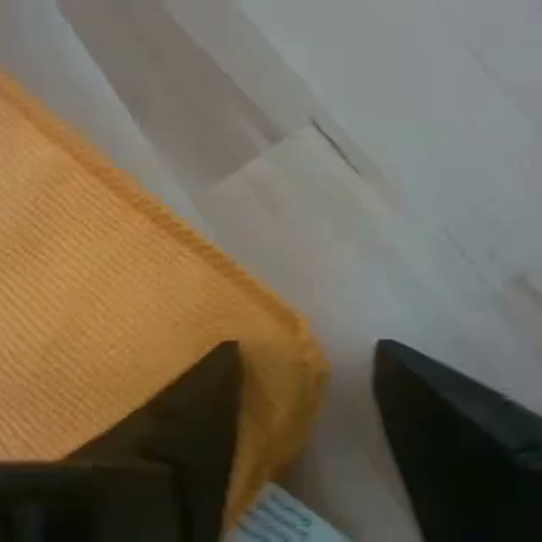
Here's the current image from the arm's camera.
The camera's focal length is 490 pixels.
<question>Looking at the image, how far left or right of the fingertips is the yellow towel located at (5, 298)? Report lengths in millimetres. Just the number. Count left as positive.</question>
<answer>73</answer>
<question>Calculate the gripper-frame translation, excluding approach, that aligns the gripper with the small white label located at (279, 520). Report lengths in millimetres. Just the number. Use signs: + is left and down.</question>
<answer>(7, 27)</answer>
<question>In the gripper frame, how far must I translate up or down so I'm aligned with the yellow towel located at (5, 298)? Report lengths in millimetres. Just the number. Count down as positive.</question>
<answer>-8</answer>
